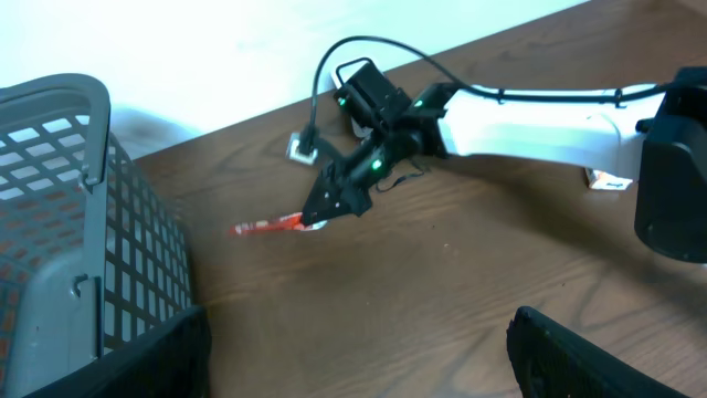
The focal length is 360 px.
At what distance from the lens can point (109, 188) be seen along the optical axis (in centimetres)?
32.6

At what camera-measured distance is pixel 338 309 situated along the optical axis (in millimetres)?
499

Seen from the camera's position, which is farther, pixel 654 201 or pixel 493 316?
pixel 493 316

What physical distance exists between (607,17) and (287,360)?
3.133 ft

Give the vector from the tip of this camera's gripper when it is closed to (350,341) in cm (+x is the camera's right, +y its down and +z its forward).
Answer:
(-0.7, 15.4, 38.0)

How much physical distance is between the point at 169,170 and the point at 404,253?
0.458 meters

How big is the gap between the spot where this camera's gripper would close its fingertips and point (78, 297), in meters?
0.256

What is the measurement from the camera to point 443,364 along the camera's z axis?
1.475 ft

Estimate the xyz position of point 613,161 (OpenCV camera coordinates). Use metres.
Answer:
(0.203, -0.030, 0.280)

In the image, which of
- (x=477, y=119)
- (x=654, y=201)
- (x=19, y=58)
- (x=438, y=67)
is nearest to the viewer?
(x=654, y=201)

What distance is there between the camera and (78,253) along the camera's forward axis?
1.800ft

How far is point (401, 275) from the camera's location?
0.516 metres

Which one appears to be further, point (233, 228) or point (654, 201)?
point (233, 228)

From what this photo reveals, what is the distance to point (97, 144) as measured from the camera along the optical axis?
0.315m

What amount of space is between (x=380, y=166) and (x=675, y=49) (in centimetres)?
71.5

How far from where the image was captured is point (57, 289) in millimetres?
528

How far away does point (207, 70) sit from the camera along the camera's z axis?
2.005 ft

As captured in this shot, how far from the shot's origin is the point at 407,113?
410 millimetres

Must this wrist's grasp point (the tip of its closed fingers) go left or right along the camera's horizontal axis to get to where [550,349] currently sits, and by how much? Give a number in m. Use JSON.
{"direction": "right", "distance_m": 0.042}

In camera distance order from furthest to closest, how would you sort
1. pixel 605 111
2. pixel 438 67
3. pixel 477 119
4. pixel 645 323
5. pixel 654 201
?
1. pixel 438 67
2. pixel 645 323
3. pixel 477 119
4. pixel 605 111
5. pixel 654 201

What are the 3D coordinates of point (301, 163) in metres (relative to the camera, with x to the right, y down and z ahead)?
(-0.099, -0.065, 0.645)

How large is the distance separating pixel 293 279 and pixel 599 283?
0.426m

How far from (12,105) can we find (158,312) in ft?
0.838

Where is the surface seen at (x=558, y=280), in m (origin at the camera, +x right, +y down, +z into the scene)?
(0.279, 0.112, 0.493)

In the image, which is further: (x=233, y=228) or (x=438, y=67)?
(x=438, y=67)

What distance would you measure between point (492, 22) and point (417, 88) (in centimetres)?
23.7

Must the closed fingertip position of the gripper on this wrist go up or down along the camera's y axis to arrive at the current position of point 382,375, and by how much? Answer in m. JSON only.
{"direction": "down", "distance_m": 0.187}
